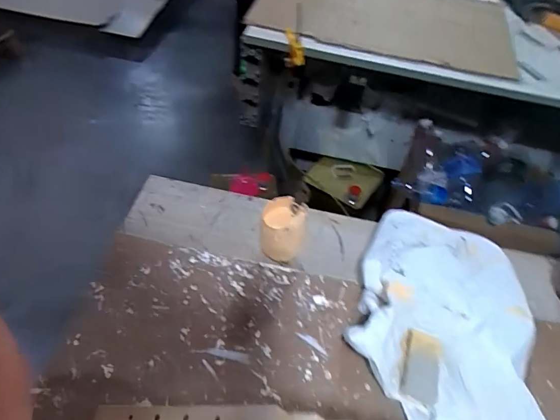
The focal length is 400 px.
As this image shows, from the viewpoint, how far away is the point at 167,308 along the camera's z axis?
0.450 metres

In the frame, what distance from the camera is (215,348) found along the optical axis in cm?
42.4

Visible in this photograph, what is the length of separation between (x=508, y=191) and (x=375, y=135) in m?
0.461

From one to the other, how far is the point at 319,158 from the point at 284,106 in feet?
0.850

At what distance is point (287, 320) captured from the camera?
0.458 m

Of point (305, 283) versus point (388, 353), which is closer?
point (388, 353)

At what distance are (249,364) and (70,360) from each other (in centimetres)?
18.5

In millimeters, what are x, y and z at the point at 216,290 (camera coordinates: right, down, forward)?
(-75, 96, 472)

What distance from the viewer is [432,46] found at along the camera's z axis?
113.6 cm

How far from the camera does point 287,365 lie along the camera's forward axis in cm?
42.0

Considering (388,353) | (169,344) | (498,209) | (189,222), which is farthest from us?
(498,209)

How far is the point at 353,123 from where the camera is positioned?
4.776 feet

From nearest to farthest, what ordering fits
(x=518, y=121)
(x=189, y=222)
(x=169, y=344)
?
(x=169, y=344), (x=189, y=222), (x=518, y=121)

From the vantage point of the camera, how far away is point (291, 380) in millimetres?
410

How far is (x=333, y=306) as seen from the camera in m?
0.477

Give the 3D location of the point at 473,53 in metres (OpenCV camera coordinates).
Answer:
(0.497, -0.399, 1.086)

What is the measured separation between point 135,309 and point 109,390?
9.0cm

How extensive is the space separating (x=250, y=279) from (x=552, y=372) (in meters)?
0.360

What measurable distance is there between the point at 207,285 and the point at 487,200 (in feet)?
3.609

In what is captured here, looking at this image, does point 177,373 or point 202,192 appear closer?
point 177,373

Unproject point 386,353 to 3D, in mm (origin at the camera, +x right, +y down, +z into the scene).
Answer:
(103, 139, 384)

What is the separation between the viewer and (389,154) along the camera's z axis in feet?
4.855

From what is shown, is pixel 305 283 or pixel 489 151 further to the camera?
pixel 489 151
